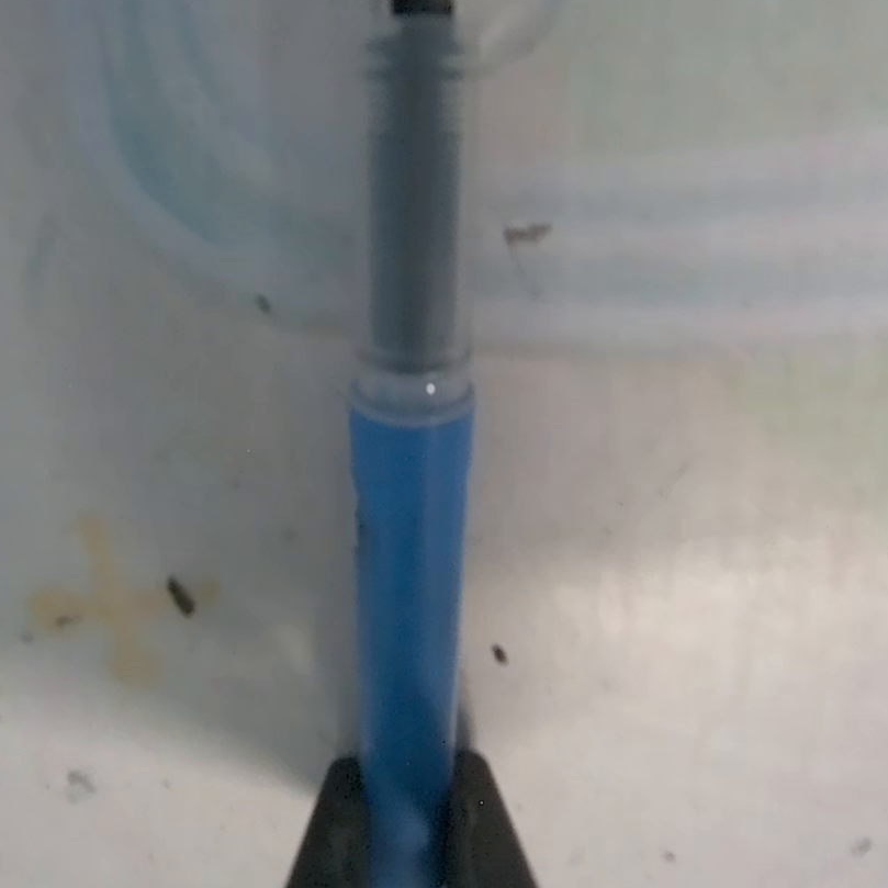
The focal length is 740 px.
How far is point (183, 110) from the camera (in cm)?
7.0
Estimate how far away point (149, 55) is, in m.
0.068
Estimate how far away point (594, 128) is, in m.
0.068
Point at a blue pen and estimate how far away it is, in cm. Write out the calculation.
Position in the image: (412, 397)
Endpoints: (358, 375), (470, 379)
Apparent span = √((470 − 358)² + (379 − 375)²) = 112 px
Actual span ≈ 1.2 cm
Depth = focal length × actual span / apparent span = 740 × 1.2 / 112 = 7.9 cm
